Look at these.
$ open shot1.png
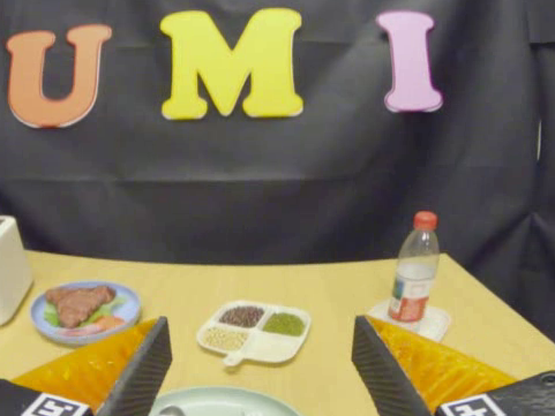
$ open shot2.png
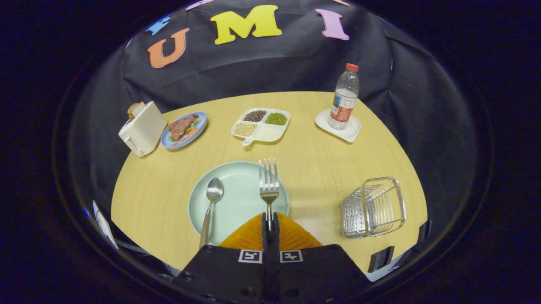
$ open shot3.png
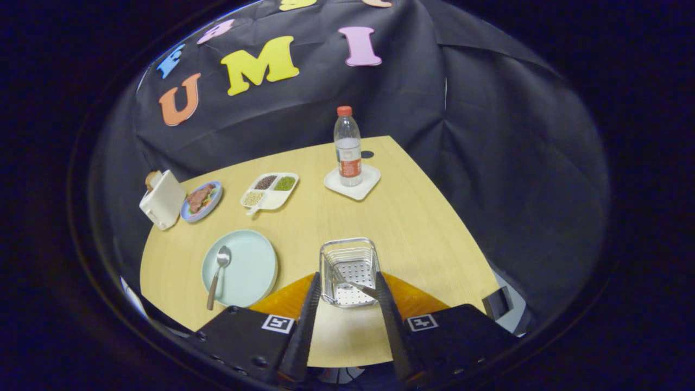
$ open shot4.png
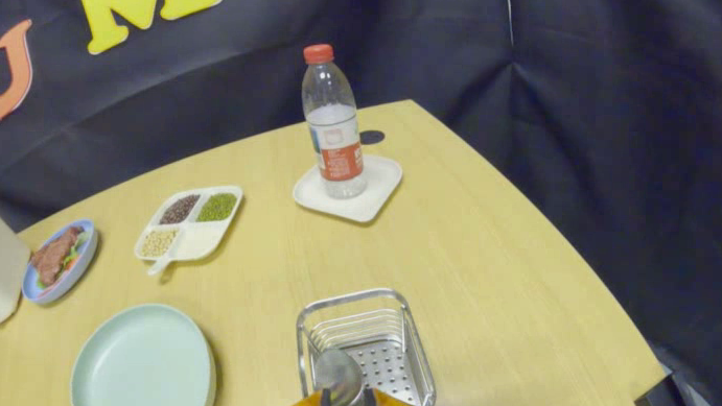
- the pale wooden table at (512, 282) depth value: 0.31m.
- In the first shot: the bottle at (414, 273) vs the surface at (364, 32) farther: The surface at (364, 32).
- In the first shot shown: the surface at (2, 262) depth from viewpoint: 0.50m.
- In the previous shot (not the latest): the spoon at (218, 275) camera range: 0.26m.
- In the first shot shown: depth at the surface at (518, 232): 0.98m.
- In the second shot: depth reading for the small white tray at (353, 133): 0.36m.
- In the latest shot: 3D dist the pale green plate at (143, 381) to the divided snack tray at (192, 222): 0.28m.
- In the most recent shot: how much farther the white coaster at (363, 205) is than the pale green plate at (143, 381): 0.19m.
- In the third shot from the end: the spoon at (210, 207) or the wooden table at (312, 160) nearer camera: The spoon.
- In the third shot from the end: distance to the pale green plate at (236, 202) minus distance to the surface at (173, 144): -0.11m.
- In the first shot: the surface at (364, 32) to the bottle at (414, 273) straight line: 0.74m.
